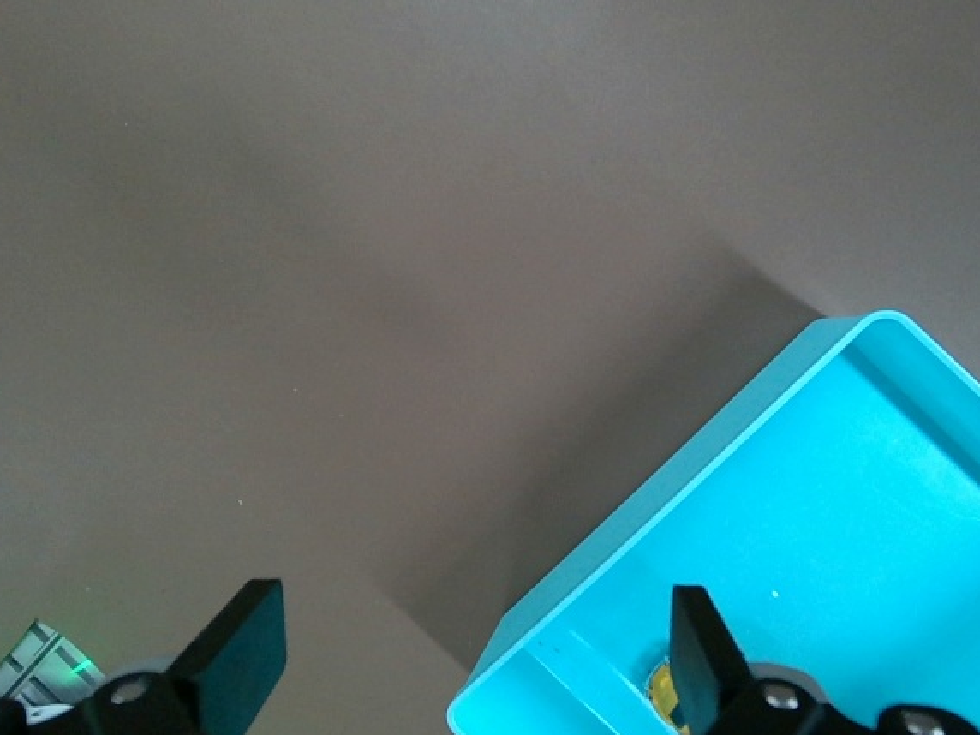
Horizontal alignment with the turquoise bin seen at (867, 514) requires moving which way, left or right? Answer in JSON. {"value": "right"}
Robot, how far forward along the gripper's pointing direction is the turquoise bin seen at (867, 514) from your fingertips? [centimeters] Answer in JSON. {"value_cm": 24}
